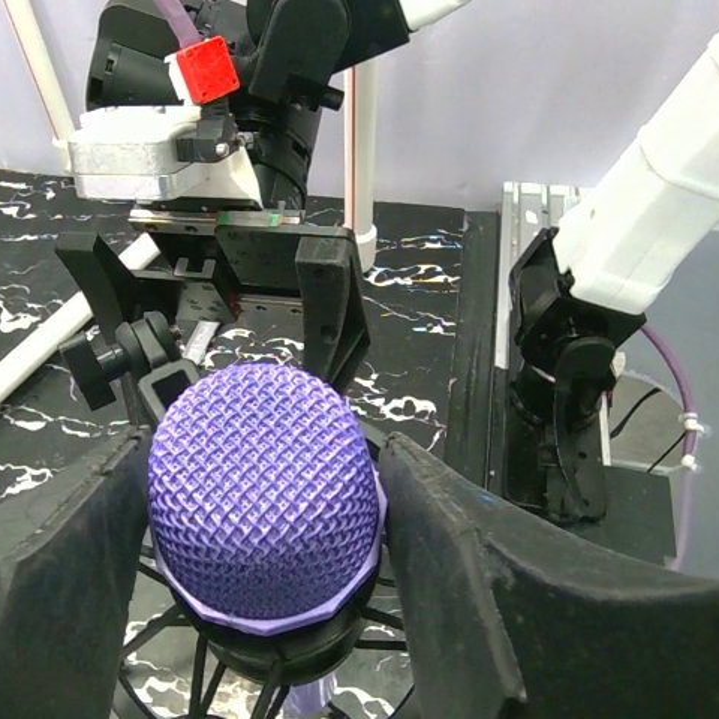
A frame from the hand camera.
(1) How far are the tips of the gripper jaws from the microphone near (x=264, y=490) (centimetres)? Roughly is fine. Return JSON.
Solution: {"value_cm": 3}
